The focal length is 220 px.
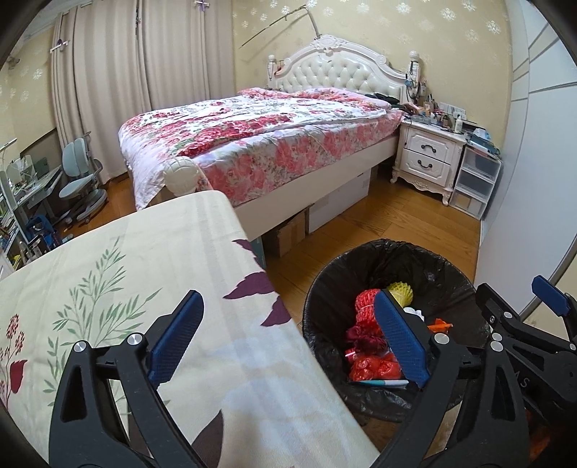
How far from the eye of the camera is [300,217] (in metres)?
1.07

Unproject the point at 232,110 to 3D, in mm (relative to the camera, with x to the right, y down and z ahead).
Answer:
(-328, -701, 1108)

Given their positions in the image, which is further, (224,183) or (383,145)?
(383,145)

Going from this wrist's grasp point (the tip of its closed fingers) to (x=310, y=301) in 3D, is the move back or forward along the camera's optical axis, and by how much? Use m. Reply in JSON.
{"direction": "forward", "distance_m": 0.130}

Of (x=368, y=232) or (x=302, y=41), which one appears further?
(x=302, y=41)

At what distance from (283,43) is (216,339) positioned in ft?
10.24

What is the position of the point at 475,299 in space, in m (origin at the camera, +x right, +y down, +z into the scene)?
(0.276, 0.100, 0.233)

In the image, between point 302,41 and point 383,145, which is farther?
point 302,41

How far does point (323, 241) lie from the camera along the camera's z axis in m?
1.19

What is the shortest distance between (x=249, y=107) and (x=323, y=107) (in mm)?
433

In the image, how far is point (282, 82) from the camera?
7.676 ft

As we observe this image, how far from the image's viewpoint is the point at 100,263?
0.22m

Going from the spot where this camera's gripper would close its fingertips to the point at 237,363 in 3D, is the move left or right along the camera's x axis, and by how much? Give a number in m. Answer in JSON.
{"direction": "left", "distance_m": 0.038}

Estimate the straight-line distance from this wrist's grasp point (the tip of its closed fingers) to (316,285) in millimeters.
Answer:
157

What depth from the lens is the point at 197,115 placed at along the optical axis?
111.0 cm

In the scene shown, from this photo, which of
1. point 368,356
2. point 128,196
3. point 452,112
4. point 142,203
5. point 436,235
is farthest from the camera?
point 128,196

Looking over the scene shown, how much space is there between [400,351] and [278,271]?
3.185 ft

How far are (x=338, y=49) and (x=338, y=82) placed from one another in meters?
0.40

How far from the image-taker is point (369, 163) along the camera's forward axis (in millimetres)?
1312

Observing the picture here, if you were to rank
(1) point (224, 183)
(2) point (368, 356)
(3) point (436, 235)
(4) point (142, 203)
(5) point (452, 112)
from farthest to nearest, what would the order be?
(5) point (452, 112), (3) point (436, 235), (1) point (224, 183), (4) point (142, 203), (2) point (368, 356)

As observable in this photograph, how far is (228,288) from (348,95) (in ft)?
5.83

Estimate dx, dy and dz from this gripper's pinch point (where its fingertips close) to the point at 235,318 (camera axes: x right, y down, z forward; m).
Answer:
(-0.045, 0.037, 0.043)

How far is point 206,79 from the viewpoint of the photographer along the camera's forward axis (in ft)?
7.54

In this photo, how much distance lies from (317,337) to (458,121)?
6.259ft

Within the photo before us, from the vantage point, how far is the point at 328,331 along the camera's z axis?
26.2cm

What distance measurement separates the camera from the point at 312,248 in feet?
3.78

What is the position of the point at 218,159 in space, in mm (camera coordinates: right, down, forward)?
(-198, -206, 581)
